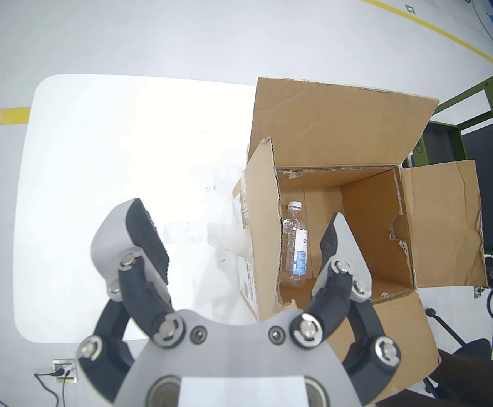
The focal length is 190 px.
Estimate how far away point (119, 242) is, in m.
0.079
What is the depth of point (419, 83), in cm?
155.2
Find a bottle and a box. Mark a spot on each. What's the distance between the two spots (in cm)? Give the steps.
Bottle: at (295, 233), depth ≈ 39.2 cm
Box: at (327, 147), depth ≈ 28.6 cm
Gap across the image ≈ 15.2 cm
Depth gap = 39.2 - 28.6 = 10.6 cm
Straight-line distance = √(gap across the image² + depth gap²) = √(15.2² + 10.6²) = 18.5 cm
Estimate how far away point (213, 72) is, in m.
1.119
